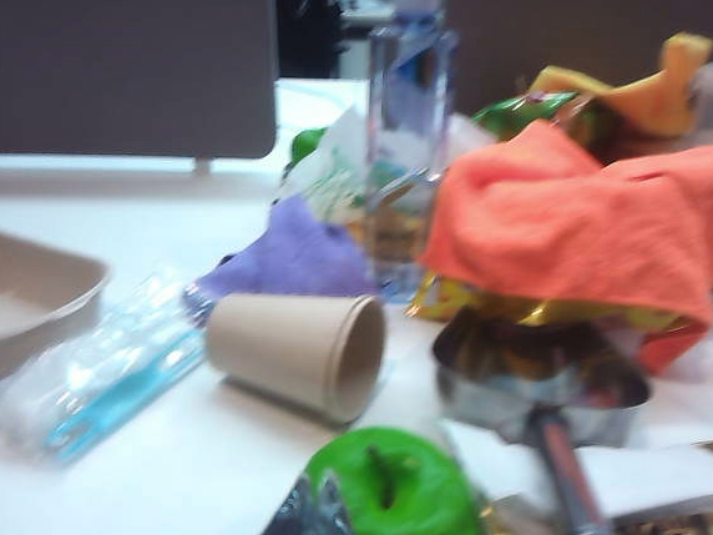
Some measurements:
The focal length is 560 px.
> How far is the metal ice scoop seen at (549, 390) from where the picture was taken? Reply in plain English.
32.7 cm, roughly.
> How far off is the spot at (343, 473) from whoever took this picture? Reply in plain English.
Approximately 21.5 cm.
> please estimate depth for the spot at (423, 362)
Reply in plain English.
Estimated at 38.6 cm.
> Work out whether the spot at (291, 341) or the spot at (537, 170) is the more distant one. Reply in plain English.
Looks like the spot at (537, 170).
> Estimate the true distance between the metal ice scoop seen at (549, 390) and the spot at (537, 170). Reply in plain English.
Estimated: 16.9 cm.
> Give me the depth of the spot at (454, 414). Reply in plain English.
Around 31.7 cm.
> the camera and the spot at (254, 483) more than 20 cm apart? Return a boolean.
true
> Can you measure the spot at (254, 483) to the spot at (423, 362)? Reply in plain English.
approx 14.4 cm
